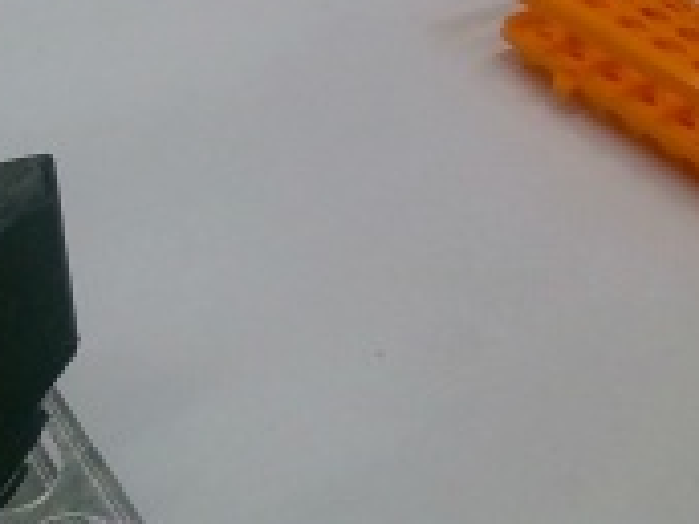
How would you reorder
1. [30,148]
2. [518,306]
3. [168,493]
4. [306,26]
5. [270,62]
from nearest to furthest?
[168,493] → [518,306] → [30,148] → [270,62] → [306,26]

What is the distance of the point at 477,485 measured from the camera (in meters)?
0.267

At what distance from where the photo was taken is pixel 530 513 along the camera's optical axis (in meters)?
0.263

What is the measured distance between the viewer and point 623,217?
37.3cm

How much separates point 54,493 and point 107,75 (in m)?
0.259

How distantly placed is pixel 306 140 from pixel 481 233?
0.283 feet

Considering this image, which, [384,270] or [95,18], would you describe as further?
[95,18]

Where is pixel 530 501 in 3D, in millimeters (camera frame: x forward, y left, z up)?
(266, -54, -70)

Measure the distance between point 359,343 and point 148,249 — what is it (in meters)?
0.082

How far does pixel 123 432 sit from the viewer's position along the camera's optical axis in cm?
26.2

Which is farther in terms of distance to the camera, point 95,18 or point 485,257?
point 95,18

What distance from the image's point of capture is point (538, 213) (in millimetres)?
365

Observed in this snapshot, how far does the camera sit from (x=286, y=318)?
0.994ft

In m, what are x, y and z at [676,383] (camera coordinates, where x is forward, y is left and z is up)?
(0.308, -0.115, -0.043)

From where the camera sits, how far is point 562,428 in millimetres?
287

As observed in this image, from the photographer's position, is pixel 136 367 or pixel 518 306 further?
pixel 518 306

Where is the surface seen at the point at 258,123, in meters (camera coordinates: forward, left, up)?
(0.380, 0.039, 0.060)

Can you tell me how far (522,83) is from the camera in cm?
43.9

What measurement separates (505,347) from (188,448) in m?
0.113

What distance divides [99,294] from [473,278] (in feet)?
0.434

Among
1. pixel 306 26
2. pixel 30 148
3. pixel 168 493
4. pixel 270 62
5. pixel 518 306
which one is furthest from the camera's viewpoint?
pixel 306 26

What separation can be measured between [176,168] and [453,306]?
0.121m

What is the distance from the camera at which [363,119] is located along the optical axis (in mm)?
394
